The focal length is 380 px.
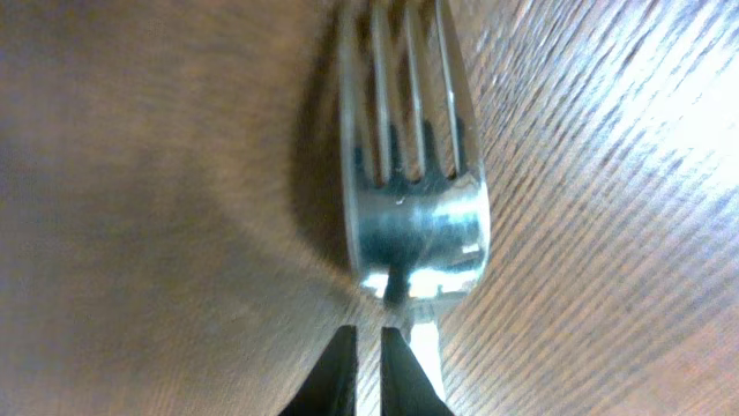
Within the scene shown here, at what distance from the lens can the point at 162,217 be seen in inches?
3.45

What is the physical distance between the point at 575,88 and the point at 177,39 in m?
0.079

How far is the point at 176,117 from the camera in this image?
7.7 cm

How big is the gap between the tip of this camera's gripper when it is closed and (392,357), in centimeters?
2.2

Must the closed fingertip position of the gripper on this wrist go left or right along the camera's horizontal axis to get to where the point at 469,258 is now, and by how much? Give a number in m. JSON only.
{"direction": "right", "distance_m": 0.022}

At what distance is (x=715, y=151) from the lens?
0.082m

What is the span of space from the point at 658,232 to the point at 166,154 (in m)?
0.117

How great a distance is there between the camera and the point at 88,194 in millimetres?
85

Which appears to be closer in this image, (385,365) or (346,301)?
(385,365)

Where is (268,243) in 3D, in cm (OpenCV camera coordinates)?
(-2.4, 0.9, 9.1)

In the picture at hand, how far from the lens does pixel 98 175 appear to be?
0.271ft

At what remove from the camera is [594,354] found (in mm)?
110

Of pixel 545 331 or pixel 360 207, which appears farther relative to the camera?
pixel 545 331

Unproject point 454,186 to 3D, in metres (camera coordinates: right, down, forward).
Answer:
(0.017, -0.004, 0.074)

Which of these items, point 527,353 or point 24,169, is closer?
point 24,169

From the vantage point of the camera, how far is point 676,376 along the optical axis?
115 millimetres

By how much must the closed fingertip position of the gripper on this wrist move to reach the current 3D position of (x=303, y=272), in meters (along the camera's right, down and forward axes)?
(-0.016, -0.018, 0.000)

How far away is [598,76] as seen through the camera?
2.95 inches

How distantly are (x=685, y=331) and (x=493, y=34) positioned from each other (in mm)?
103

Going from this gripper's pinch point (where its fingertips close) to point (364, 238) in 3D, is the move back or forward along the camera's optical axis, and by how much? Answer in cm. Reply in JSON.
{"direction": "back", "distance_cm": 1.9}

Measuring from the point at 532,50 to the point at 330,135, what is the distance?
0.043 m

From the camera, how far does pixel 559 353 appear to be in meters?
0.110

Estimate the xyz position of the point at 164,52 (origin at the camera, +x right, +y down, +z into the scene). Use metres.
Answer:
(-0.039, -0.030, 0.072)

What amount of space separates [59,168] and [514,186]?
4.00 inches

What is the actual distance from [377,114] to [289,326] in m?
0.064
